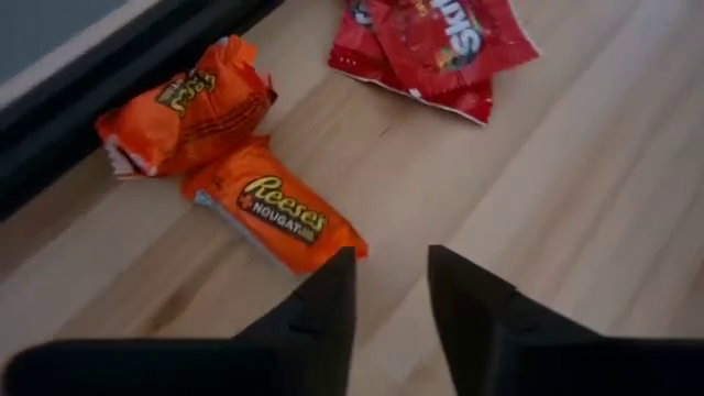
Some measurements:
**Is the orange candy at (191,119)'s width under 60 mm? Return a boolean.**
True

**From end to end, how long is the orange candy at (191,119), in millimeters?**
60 mm

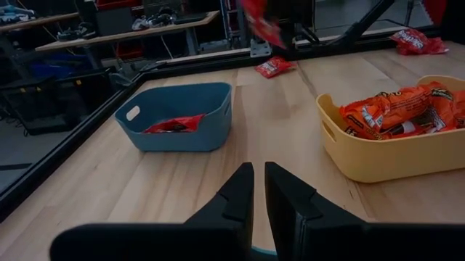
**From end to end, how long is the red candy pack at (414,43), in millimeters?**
89 mm

